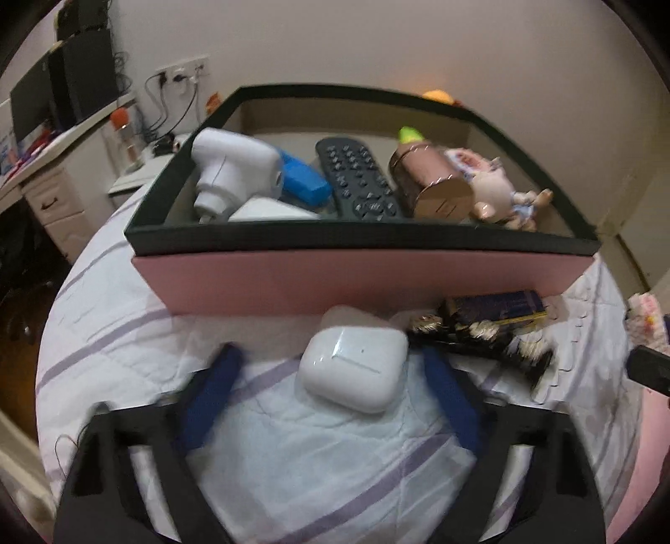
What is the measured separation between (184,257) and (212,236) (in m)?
0.016

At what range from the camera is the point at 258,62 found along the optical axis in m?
0.716

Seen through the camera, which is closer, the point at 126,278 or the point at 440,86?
the point at 126,278

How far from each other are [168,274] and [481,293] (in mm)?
156

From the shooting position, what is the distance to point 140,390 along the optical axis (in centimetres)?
9.1

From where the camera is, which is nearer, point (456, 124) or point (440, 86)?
point (456, 124)

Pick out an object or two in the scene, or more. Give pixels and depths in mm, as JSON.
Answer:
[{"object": "glossy white rounded earbud case", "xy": [354, 370], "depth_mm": 95}]

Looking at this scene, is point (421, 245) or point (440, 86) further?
point (440, 86)

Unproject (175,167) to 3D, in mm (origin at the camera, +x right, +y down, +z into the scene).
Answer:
(-81, -57, 110)

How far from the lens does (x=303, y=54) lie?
28.11 inches

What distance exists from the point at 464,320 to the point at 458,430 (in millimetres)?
62

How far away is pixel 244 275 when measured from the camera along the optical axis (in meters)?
0.099

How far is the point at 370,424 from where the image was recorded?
0.096 meters

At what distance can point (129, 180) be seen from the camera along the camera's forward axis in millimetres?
684

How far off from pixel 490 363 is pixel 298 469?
0.360 feet

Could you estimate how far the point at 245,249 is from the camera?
9.0cm

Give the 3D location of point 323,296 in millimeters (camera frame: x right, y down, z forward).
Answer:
(-3, 9, 114)

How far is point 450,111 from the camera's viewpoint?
243 mm
